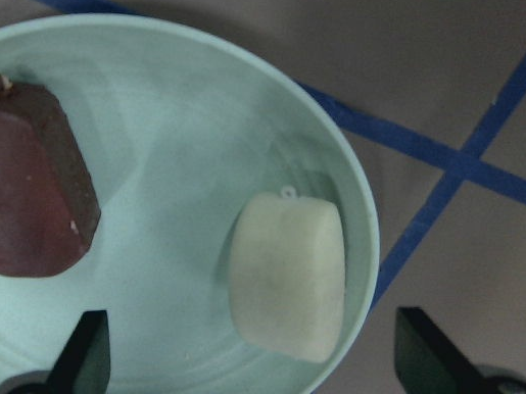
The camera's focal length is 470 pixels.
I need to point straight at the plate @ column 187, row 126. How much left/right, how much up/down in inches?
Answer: left: 0.9, up: 2.5
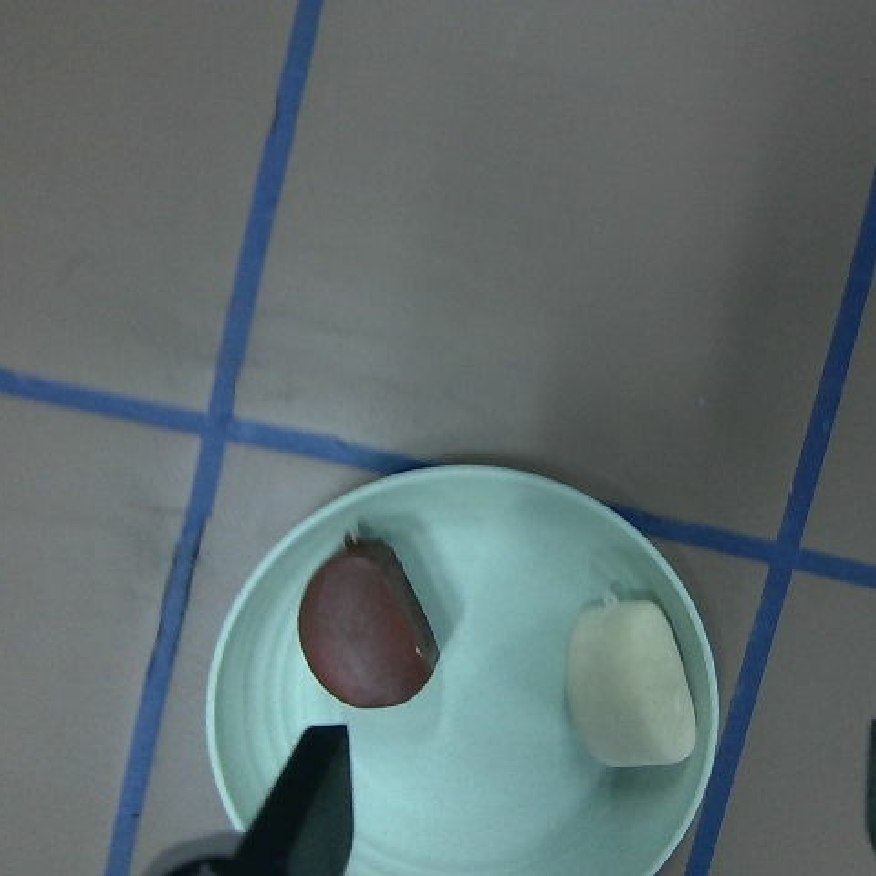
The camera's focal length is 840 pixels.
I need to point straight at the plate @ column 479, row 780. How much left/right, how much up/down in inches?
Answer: left: 1.5, down: 4.2
